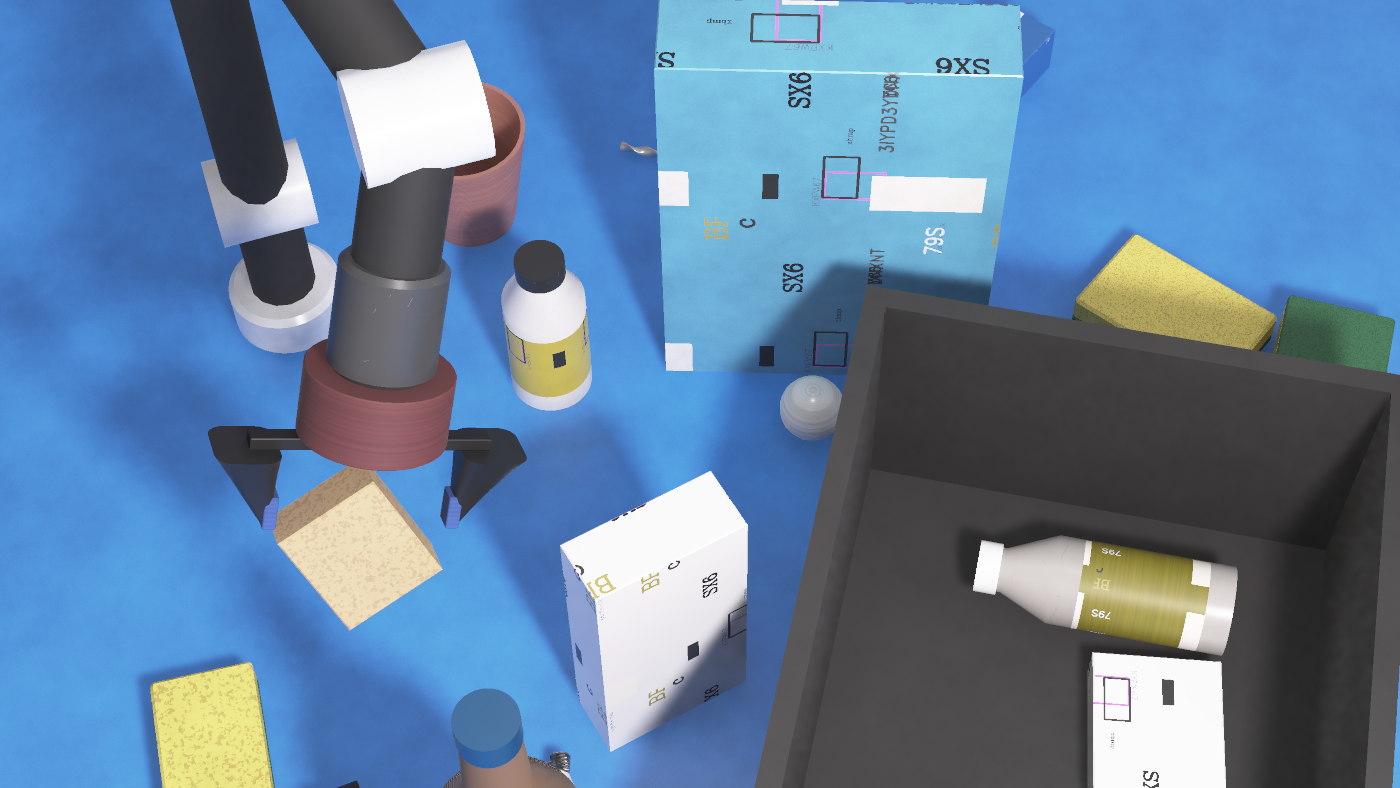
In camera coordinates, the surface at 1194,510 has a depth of 4.5 feet.
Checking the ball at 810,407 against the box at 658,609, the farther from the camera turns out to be the ball.
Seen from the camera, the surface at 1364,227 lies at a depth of 5.0 feet.
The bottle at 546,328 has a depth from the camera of 4.5 feet.
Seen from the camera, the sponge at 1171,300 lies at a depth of 4.8 feet.
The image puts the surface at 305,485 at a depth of 4.7 feet.
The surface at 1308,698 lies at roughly 4.4 feet from the camera.
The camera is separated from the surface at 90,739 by 4.4 feet.
